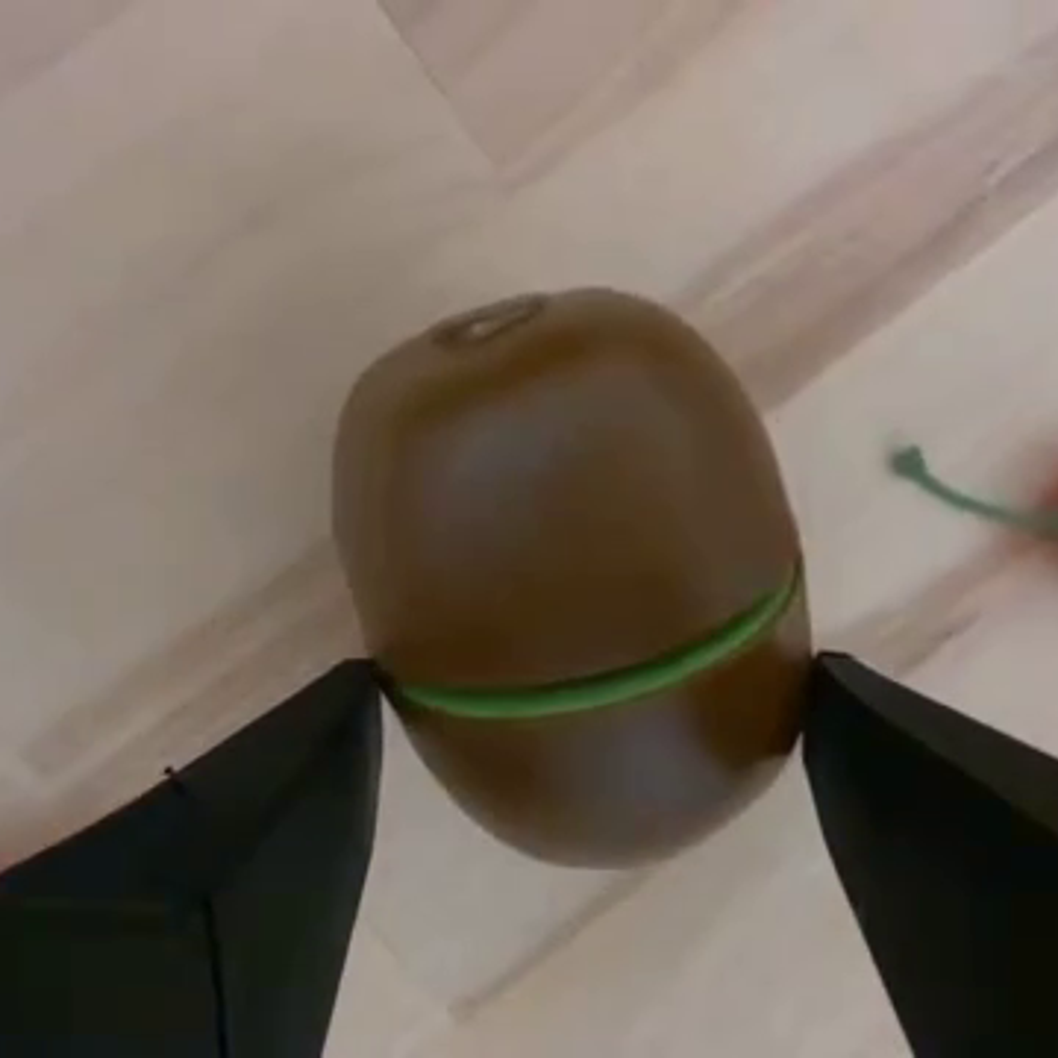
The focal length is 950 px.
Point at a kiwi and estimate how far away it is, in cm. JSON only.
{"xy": [565, 574], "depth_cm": 9.3}
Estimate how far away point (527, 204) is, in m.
0.131
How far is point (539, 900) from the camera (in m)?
0.144
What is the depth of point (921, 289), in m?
0.141
